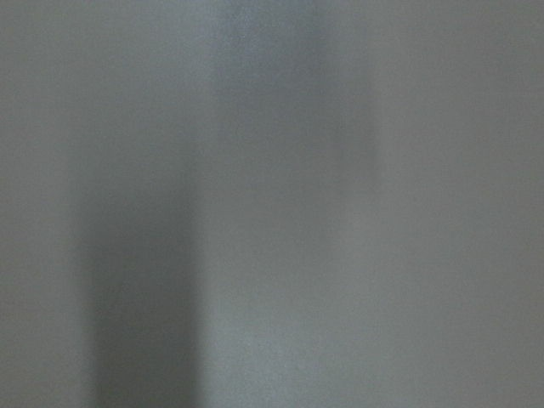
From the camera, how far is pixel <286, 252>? About 34.8 centimeters.
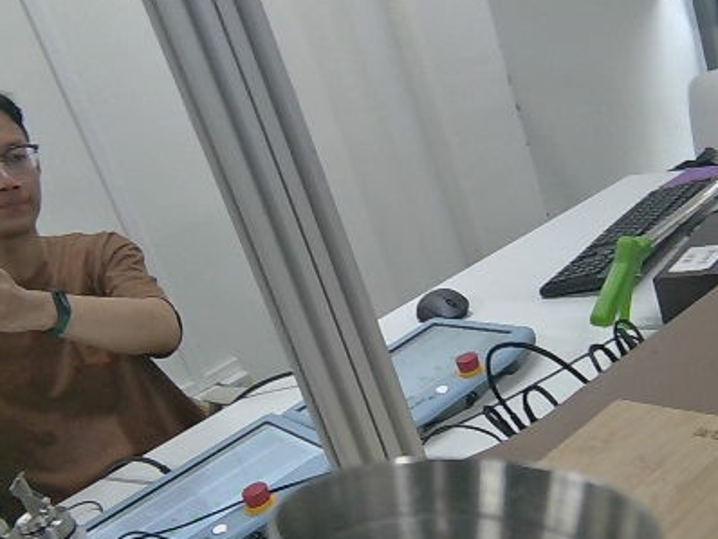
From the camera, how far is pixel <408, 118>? About 267.5 centimeters.
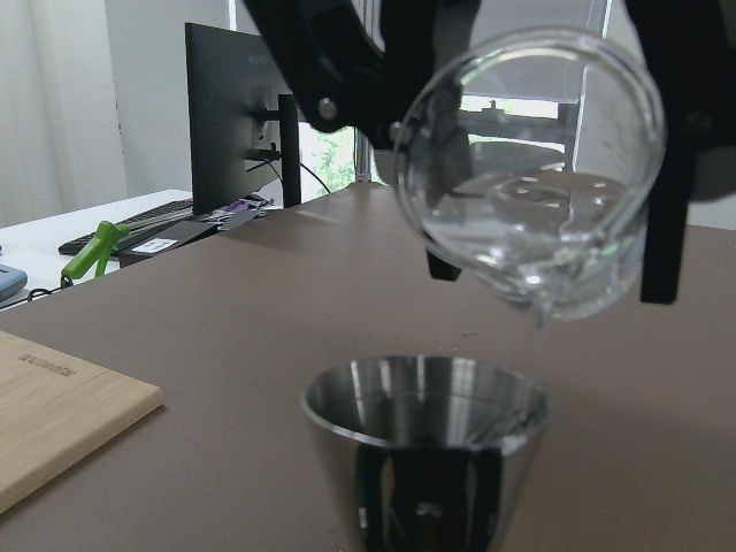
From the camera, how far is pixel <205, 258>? About 83.9 centimeters.
